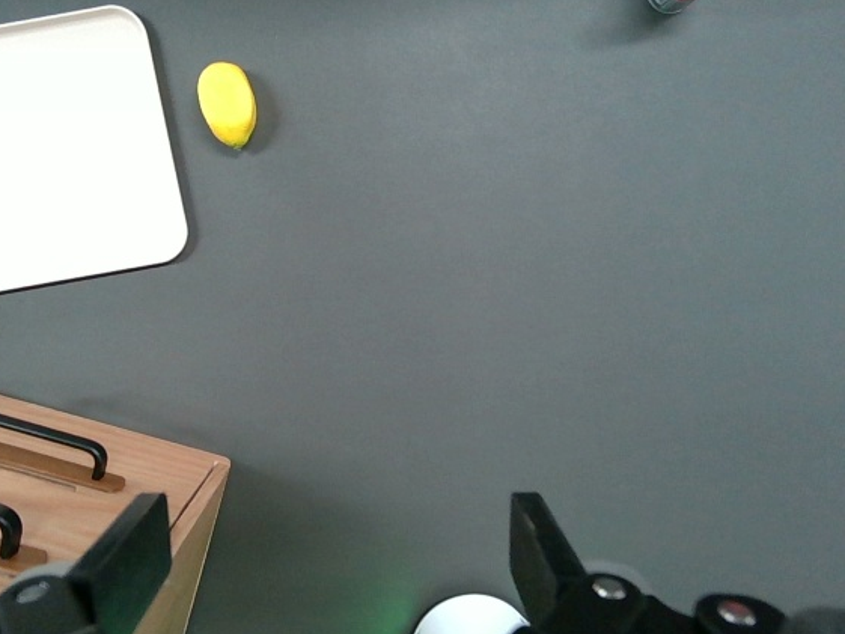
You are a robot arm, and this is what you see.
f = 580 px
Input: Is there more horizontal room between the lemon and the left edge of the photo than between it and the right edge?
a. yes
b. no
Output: b. no
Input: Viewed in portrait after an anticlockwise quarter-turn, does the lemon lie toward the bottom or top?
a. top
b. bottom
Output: b. bottom
